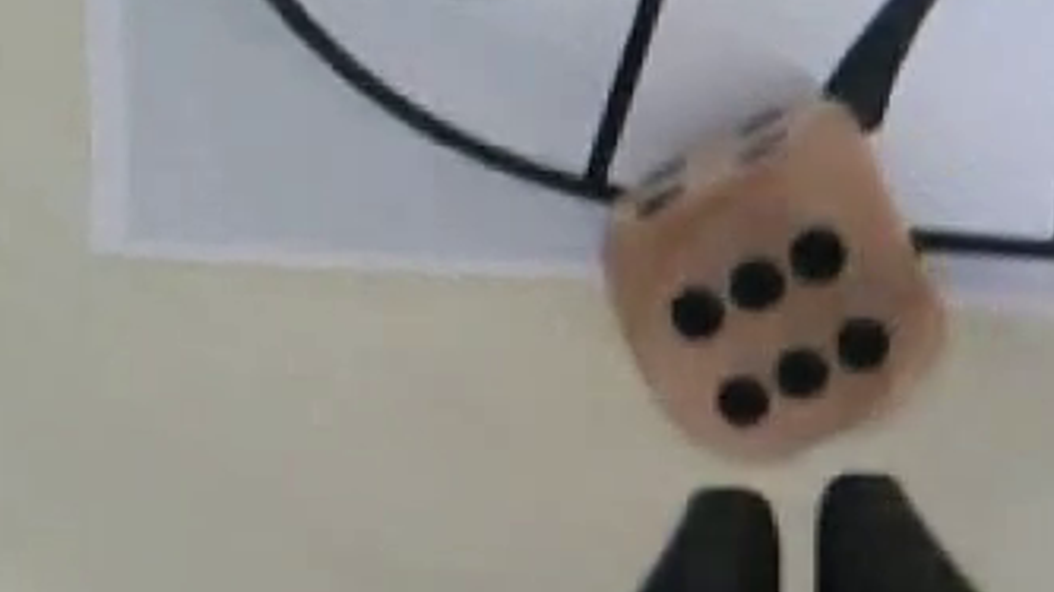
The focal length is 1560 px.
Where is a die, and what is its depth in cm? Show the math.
Pixel: (777, 299)
Edge pixels: (703, 147), (834, 432)
Size in the image = sqrt((834 - 703)^2 + (432 - 147)^2) = 314 px
Real size ≈ 3.3 cm
Distance = focal length * real size / size in the image = 1560 * 3.3 / 314 = 16.4 cm
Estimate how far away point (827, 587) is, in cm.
10.3
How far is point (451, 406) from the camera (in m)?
0.187
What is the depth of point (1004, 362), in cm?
18.4
